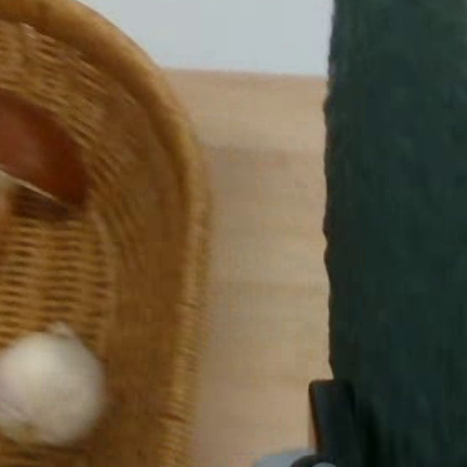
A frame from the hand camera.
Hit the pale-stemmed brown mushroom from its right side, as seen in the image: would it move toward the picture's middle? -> no
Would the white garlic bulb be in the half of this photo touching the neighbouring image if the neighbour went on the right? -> no
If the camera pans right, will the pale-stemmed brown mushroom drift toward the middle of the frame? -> no
